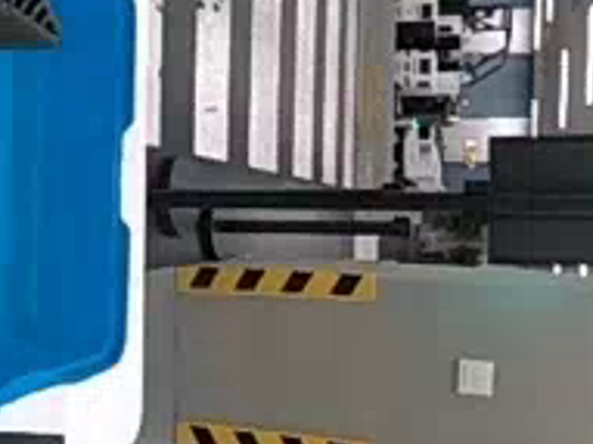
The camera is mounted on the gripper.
Seen from the camera, of the surface at (200, 166) and the surface at (476, 420) the further one is the surface at (200, 166).
The distance between the lens and the surface at (253, 302) is 2.62 meters.
The surface at (138, 234) lies at roughly 0.76 meters from the camera.
The camera sees the surface at (488, 85) at a depth of 10.27 meters.
Looking through the camera, the surface at (532, 305) is about 2.38 meters away.
